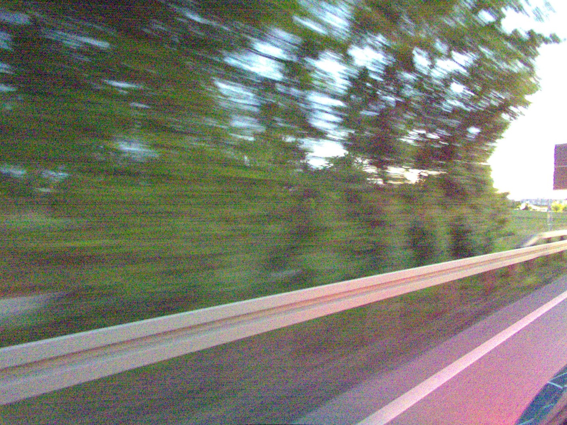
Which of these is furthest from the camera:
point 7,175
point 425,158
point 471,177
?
point 471,177

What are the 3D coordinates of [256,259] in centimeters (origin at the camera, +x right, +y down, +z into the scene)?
(-51, 83, 648)

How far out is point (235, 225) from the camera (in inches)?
257

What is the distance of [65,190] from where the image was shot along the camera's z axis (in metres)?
3.96

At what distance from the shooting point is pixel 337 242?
7.56 meters

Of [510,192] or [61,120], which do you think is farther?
[510,192]

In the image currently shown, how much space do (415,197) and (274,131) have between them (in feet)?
17.8

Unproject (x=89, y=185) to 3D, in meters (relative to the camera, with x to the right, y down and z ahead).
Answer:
(-2.25, -0.30, 4.04)

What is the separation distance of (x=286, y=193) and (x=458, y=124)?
9971mm

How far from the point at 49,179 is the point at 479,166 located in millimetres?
12599

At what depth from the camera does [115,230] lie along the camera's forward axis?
4271 mm

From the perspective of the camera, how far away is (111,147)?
4.43m

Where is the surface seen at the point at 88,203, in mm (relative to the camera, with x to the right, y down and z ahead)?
(-2575, -121, 4577)

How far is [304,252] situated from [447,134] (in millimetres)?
9264

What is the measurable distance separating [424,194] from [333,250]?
408 cm

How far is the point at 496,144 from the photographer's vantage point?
45.7 ft

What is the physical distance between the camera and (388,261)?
824 centimetres

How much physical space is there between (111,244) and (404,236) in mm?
7041

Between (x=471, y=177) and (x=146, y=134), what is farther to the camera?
(x=471, y=177)

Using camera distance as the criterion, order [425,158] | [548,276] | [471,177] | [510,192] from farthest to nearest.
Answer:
1. [510,192]
2. [471,177]
3. [425,158]
4. [548,276]

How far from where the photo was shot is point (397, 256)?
868cm

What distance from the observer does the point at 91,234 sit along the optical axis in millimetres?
4138

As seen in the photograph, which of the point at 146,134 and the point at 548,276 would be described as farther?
the point at 548,276
